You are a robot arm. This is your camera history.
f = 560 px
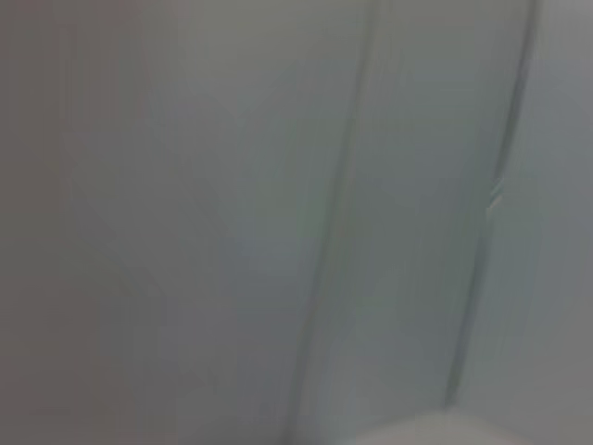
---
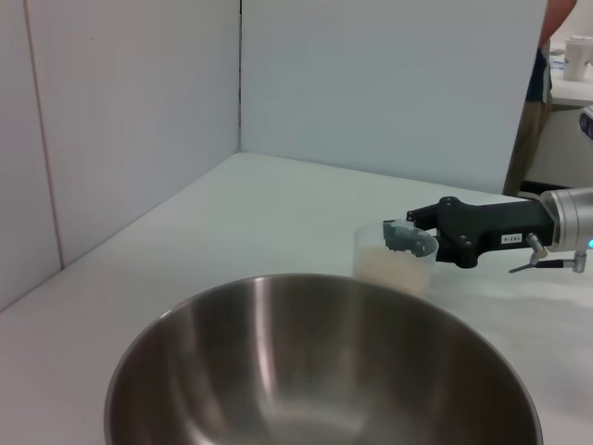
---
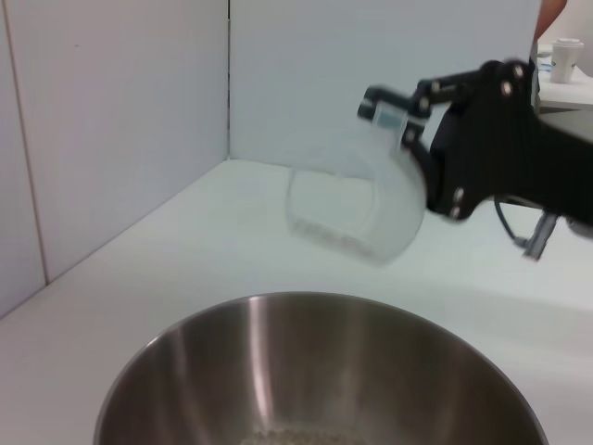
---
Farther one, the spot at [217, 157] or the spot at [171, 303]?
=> The spot at [217, 157]
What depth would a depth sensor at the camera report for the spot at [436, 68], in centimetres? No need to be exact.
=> Approximately 73 cm
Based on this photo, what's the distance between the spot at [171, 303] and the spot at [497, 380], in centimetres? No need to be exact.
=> Approximately 30 cm
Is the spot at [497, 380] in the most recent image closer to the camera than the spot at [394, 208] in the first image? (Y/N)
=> Y
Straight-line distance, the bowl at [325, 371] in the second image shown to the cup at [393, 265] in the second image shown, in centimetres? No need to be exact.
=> Approximately 13 cm
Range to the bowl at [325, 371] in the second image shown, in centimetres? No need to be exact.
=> Approximately 40 cm
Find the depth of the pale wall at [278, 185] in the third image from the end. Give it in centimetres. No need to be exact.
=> Approximately 53 cm
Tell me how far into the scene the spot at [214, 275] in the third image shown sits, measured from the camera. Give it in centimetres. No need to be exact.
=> Approximately 57 cm
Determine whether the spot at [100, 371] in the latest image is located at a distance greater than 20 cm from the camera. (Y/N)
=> Y
